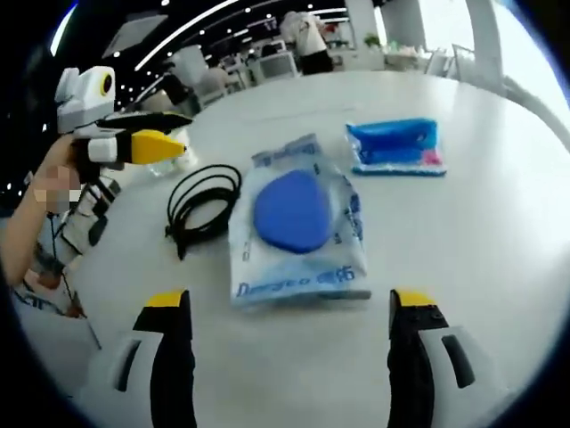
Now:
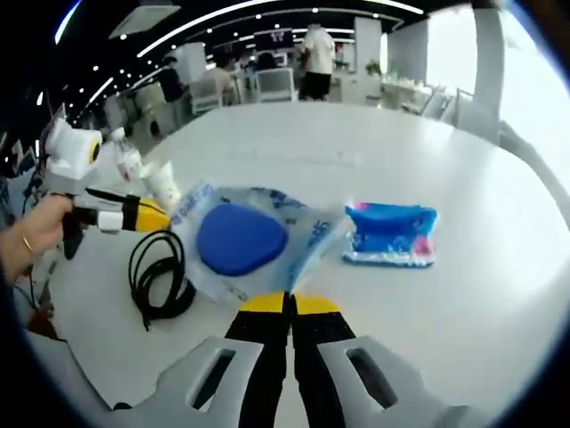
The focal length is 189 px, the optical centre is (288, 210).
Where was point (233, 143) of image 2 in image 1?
[243, 115]
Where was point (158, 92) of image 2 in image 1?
[163, 99]
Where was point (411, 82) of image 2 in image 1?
[412, 49]
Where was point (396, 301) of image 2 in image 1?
[415, 204]
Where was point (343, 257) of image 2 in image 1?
[352, 169]
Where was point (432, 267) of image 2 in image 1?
[445, 175]
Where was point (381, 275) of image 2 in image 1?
[394, 182]
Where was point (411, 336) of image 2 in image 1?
[440, 239]
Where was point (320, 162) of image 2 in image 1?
[324, 112]
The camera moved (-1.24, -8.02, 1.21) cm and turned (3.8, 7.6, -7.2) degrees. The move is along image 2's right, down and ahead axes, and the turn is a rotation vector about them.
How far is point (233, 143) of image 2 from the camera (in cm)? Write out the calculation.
In image 1: (243, 115)
Lens distortion: too large to triangulate
Estimated depth ≈ 49.0 cm
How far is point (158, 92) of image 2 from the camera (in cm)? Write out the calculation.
In image 1: (163, 99)
Lens distortion: too large to triangulate
Estimated depth ≈ 270.3 cm
